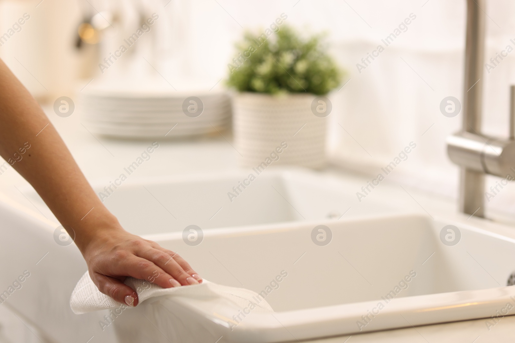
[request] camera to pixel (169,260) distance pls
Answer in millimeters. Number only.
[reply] 883
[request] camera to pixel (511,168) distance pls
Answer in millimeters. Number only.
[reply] 1045
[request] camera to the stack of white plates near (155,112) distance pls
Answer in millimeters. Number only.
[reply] 1613
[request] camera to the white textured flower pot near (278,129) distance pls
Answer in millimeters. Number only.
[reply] 1416
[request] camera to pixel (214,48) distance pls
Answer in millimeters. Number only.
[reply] 1919
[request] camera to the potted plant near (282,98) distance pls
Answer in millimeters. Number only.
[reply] 1400
